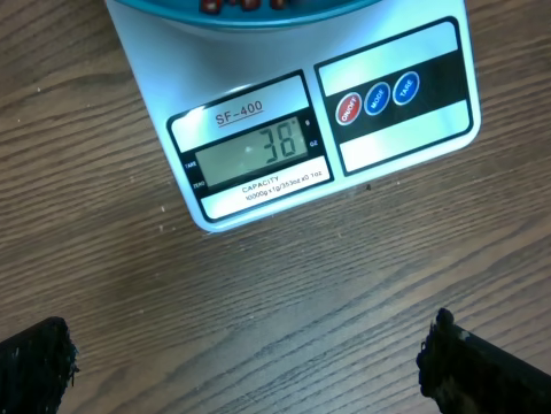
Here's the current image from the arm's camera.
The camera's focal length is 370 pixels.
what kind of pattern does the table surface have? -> it has a brown wood grain pattern with dark streaky lines.
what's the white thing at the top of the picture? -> a digital kitchen scale
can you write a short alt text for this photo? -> a digital scale with a blue bowl on top sits on a wooden table, with black gripper fingers at the bottom corners.
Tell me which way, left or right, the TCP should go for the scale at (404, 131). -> Right
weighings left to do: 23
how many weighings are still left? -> 23 weighings
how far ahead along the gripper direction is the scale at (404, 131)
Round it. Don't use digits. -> Eleven centimetres
